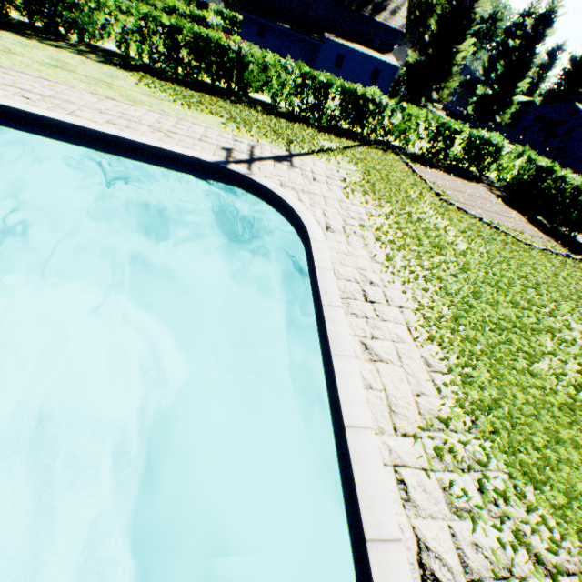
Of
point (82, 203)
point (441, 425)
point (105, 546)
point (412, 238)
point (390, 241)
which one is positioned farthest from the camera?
point (82, 203)

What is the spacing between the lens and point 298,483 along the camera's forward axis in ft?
12.6

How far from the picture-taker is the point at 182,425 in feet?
16.5

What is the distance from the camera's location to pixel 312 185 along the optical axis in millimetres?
7371

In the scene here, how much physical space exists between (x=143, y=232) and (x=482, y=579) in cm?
852

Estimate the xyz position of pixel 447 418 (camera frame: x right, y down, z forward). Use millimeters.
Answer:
(1714, 1396, 3180)

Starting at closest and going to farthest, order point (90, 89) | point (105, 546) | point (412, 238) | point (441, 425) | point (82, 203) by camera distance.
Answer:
1. point (441, 425)
2. point (105, 546)
3. point (412, 238)
4. point (82, 203)
5. point (90, 89)

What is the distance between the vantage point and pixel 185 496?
4.27 meters

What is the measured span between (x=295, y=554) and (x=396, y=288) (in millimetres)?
3929

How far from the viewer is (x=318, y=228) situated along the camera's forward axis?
5.63m

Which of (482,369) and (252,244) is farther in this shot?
(252,244)

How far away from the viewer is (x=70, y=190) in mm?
6844

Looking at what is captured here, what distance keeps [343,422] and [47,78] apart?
1059 cm

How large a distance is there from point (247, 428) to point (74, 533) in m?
2.59

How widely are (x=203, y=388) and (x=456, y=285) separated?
5292 millimetres

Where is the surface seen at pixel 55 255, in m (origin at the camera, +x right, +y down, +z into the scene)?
(-5.85, -0.89, 7.21)

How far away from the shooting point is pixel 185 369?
5.83 m

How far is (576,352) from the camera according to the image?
5.14 meters

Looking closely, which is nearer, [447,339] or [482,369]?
[482,369]

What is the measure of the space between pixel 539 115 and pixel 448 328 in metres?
56.4

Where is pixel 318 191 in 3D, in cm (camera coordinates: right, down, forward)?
(68, -246, 718)

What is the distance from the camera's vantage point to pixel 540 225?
11289 millimetres

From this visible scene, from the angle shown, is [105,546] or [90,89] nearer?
[105,546]
